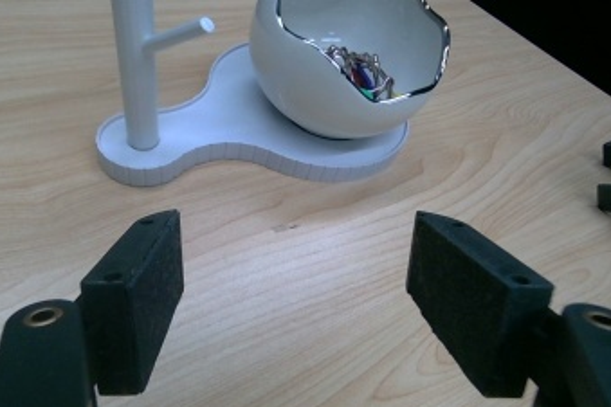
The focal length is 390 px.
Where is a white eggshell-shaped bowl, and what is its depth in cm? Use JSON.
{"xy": [393, 29], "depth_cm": 30.0}
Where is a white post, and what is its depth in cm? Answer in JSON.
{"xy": [139, 40], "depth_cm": 19.6}
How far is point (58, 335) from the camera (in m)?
0.061
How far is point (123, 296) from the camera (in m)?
0.067
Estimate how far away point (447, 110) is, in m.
0.371
